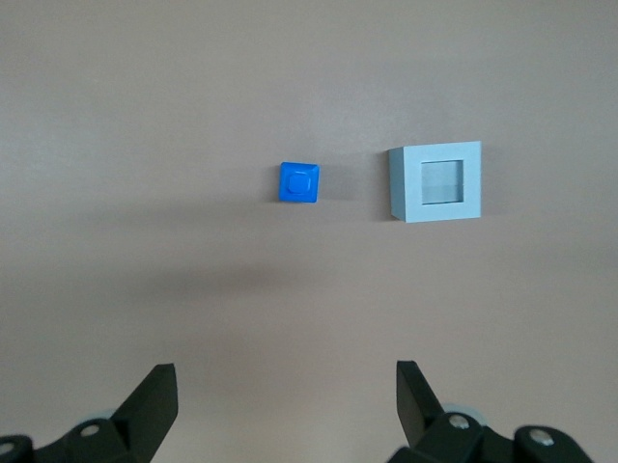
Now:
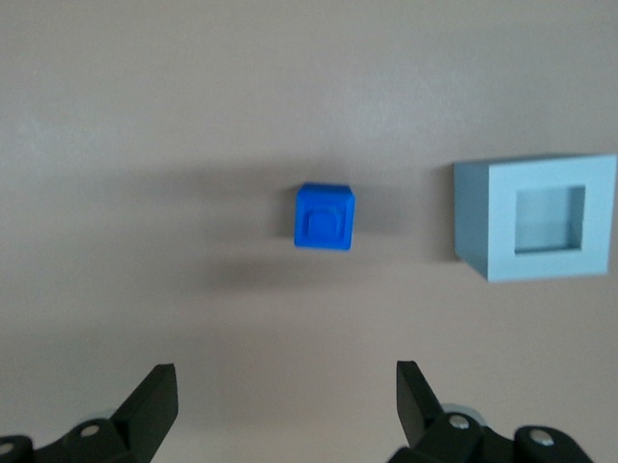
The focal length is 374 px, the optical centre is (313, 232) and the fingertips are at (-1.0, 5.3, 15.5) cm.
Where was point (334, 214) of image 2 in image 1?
[306, 176]
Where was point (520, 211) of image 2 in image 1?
[425, 178]
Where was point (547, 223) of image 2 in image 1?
[443, 186]
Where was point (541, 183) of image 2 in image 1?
[436, 158]
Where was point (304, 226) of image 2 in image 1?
[286, 184]
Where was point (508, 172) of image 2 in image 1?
[415, 150]
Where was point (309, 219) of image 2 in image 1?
[290, 179]
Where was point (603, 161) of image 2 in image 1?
[473, 144]
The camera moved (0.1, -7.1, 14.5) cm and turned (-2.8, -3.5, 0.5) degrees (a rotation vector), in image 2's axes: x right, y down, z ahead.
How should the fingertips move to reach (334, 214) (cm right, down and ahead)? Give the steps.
Same point in image 1: (306, 176)
Lens distortion: small
Without the rotation = (306, 176) rotated by (2.8, 3.5, -0.5) degrees = (328, 157)
Disparity in y = 157 − 214 = -57 px
Pixels from centre = 157 − 232 = -75 px
Depth = (focal length × move down − pixels from centre × move ahead) / disparity = (374 × (-7.1) − (-75) × 14.5) / (-57) = (-2655.4 − (-1087.5)) / (-57) = -1567.9 / (-57) = 27.5 cm
Right of the camera = (x − centre x) × depth / focal length = (334 − 313) × 27.5 / 374 = 1.5 cm
Down from the camera = (y − centre y) × depth / focal length = (214 − 232) × 27.5 / 374 = -1.3 cm
Offset = (right, down, depth) − fingertips = (1.5, -1.3, 27.5) − (-1.0, 5.3, 15.5) = (2.5, -6.6, 12.0) cm
Would closing now pinch that exact spot? no
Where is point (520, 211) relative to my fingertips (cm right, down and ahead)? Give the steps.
Same point in image 1: (425, 178)
Lens distortion: small
Without the rotation = (425, 178) rotated by (2.8, 3.5, -0.5) degrees = (451, 157)
Disparity in x = 451 − 520 = -69 px
Pixels from centre = 451 − 313 = 138 px
Depth = (focal length × move right − pixels from centre × move ahead) / disparity = (374 × 0.1 − 138 × 14.5) / (-69) = (37.4 − 2001) / (-69) = -1963.6 / (-69) = 28.5 cm
Right of the camera ≈ 16.0 cm
Down from the camera ≈ -1.6 cm
Offset = (right, down, depth) − fingertips = (16.0, -1.6, 28.5) − (-1.0, 5.3, 15.5) = (17.0, -6.9, 13.0) cm
Would closing now pinch that exact spot? no
